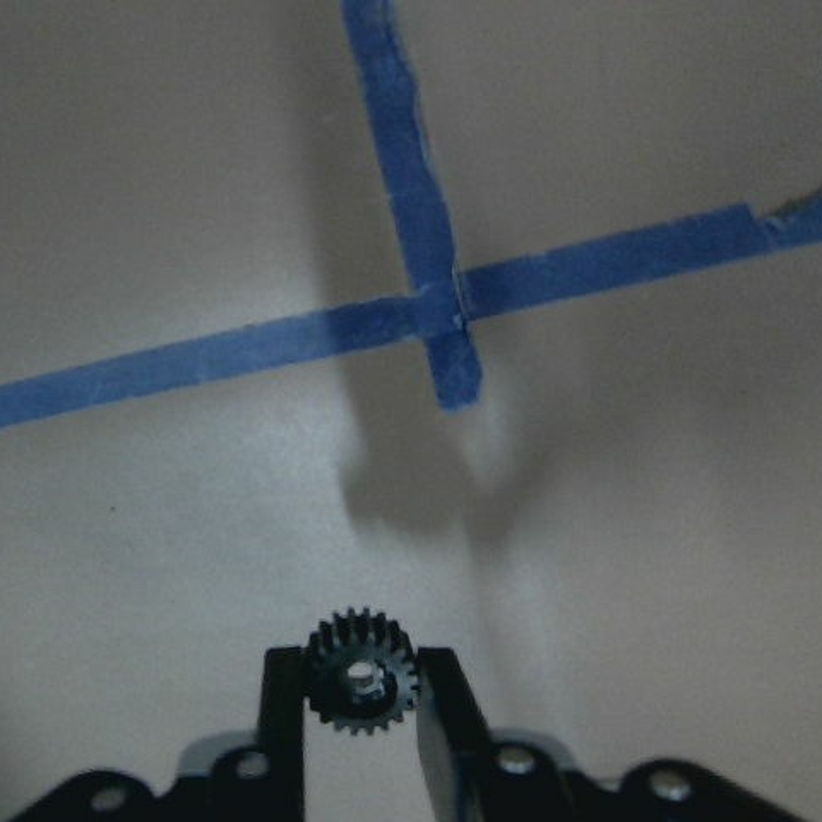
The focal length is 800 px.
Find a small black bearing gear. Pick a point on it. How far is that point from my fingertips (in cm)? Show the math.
Where the fingertips would meet: pixel (360, 697), depth ≈ 16.0 cm
Small black bearing gear: pixel (360, 663), depth ≈ 15.0 cm
Ahead = object depth - fingertip depth = 15.0 - 16.0 = -1.0 cm
Right of the fingertips ≈ -0.1 cm
Down from the fingertips ≈ -1.0 cm
Straight-line distance = √(ahead² + right² + down²) = √((-1.0)² + (-0.1)² + (-1.0)²) = 1.4 cm
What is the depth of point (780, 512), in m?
0.159
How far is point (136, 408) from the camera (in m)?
0.178
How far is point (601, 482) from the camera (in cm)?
16.4
